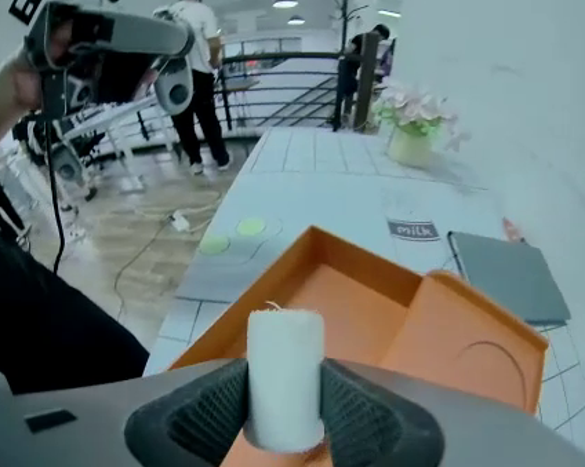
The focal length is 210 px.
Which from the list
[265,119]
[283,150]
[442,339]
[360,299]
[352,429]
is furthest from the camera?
[265,119]

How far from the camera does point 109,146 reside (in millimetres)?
2136

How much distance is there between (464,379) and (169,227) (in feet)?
4.88

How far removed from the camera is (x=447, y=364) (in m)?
0.12

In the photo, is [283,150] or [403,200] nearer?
[403,200]

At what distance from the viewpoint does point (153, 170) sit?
183.8 cm

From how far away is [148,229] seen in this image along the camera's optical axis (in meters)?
1.25

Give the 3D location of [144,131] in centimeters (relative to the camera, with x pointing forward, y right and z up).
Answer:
(218.8, -184.5, 133.8)

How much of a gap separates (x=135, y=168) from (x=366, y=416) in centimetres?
263.9

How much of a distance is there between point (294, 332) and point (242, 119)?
2740 millimetres

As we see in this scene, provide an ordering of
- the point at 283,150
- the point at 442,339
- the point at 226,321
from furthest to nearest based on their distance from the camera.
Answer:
1. the point at 283,150
2. the point at 226,321
3. the point at 442,339

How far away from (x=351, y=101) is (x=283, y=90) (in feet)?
2.76

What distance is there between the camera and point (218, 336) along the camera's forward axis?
16.8 centimetres

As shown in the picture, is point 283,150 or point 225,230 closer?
point 225,230

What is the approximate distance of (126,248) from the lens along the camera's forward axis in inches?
44.50

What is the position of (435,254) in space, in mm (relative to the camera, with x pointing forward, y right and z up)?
(277, 215, -27)

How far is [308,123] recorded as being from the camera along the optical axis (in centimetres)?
243.4

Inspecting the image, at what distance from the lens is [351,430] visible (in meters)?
0.06

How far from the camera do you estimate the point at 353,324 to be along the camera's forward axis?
0.20 metres

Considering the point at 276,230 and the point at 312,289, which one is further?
the point at 276,230

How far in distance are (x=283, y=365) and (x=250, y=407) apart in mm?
32

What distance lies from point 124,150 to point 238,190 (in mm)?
2169

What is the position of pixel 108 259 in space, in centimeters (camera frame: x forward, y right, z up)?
(106.6, -118.9, -14.0)
